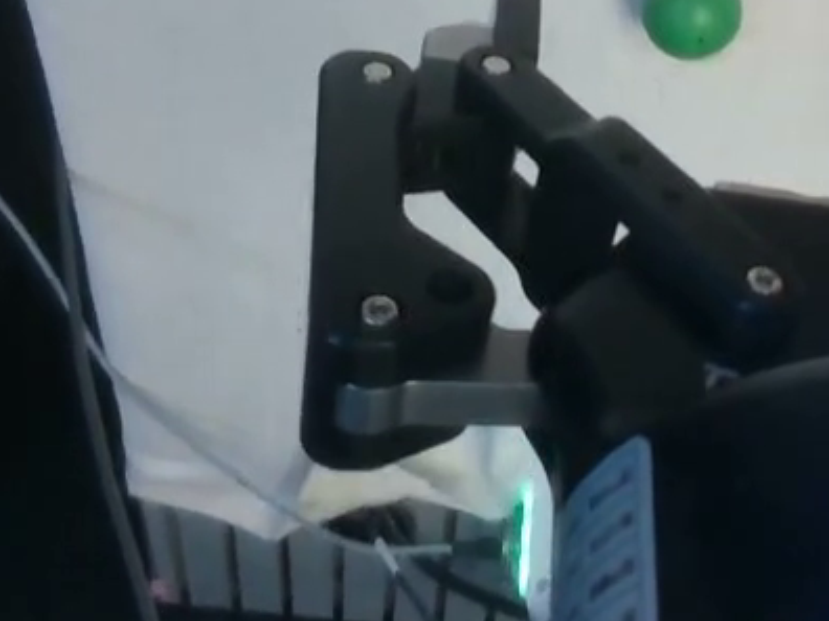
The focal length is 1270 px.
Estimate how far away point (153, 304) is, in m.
0.747
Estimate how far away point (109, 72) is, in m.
0.621
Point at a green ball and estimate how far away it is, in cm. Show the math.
Pixel: (691, 1)
Endpoints: (643, 8), (740, 8)
Apparent span = 740 - 643 = 97 px
True span ~ 4.2 cm
Distance = focal length * true span / apparent span = 1270 * 4.2 / 97 = 55.0 cm
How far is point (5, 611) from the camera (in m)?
1.001
